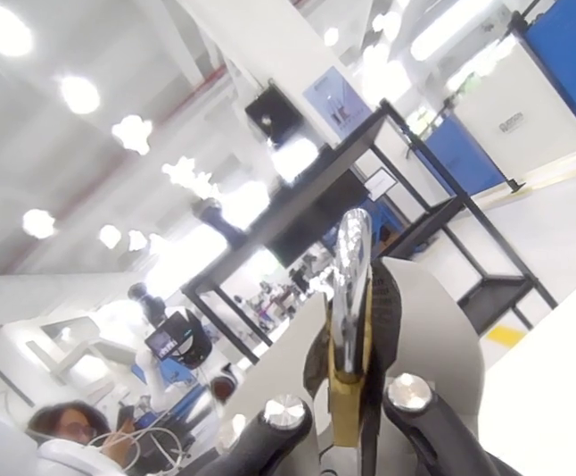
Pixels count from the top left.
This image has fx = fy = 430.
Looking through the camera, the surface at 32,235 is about 5.05 metres away.
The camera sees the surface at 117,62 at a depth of 4.20 metres.
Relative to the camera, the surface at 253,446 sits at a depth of 0.08 metres.
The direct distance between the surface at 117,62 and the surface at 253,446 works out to 4.64 metres.
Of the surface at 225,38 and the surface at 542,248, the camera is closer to the surface at 542,248.
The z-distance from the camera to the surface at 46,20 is 3.43 metres.
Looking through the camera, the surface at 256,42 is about 3.02 metres away.
